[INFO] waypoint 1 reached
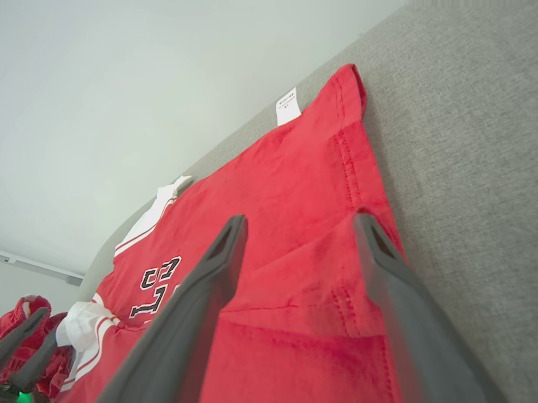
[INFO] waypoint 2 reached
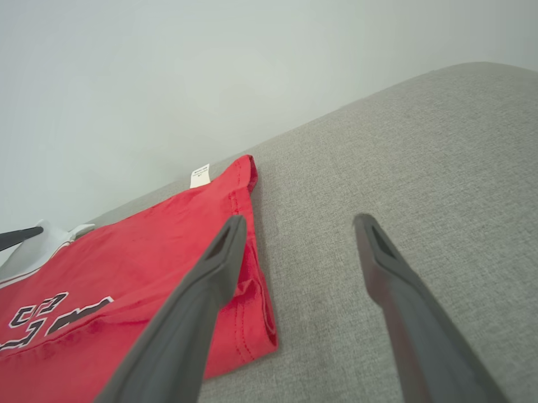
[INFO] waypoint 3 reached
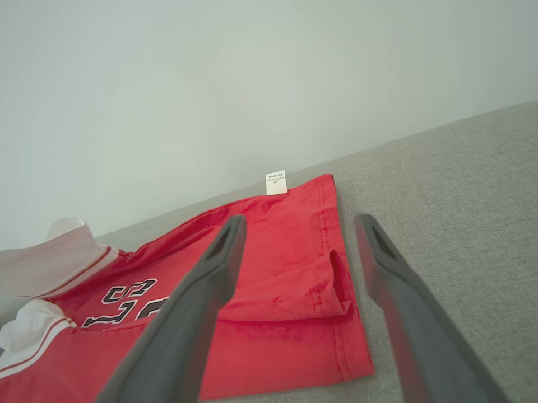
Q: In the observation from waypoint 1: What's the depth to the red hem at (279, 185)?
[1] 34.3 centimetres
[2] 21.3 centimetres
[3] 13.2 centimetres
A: 2
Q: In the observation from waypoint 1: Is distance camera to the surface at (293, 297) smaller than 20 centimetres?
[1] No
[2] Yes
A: 2
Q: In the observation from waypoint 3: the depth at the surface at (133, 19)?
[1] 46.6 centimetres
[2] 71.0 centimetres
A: 1
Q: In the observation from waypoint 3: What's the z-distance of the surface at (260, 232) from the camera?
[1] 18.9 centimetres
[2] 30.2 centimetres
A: 2
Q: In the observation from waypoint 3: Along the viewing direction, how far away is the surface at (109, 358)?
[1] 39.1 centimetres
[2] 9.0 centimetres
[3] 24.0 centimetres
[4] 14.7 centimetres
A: 3
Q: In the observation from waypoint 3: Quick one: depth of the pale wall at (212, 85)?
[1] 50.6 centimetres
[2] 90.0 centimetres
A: 1
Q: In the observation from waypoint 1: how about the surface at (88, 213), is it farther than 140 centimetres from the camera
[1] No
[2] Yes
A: 1
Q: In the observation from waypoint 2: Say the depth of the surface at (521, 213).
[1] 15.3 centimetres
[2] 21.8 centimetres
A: 1
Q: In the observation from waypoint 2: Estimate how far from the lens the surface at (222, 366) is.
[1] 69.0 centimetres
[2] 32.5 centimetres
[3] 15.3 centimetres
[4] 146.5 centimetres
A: 3
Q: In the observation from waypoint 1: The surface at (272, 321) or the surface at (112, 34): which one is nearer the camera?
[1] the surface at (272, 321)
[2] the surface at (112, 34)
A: 1
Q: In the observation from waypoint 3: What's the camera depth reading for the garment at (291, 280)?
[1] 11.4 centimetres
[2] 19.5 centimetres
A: 2
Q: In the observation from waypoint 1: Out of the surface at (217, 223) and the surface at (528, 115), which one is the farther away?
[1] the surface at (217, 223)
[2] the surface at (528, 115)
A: 1
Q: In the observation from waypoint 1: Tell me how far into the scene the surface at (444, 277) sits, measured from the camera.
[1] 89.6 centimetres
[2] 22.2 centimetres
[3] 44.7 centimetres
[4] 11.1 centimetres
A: 4
